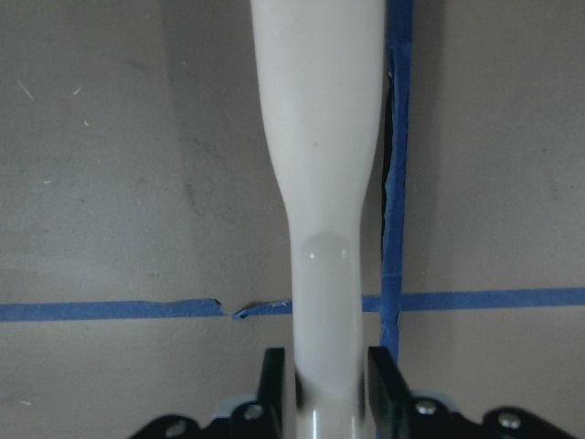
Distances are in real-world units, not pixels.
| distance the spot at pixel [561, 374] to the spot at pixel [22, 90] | 291 mm |
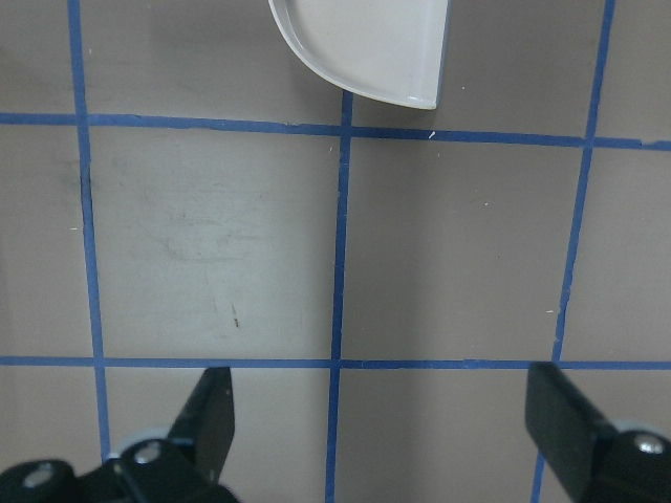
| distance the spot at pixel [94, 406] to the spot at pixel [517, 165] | 491 mm |
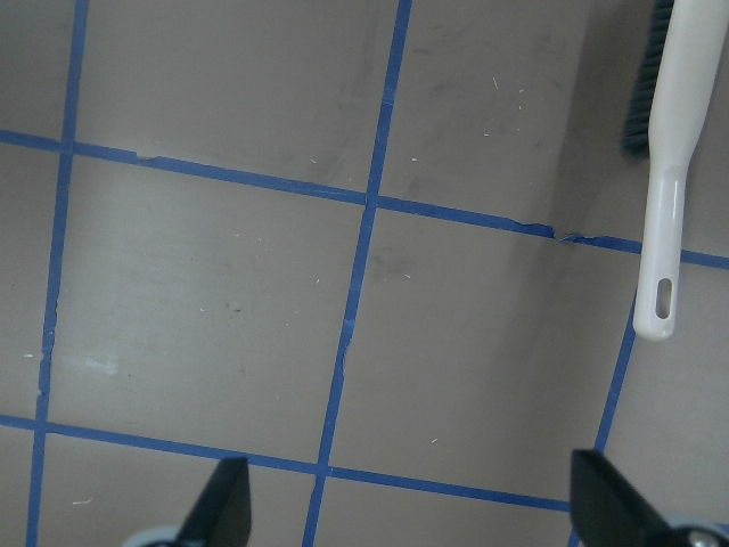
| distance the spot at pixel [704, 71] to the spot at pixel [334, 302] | 317 mm |
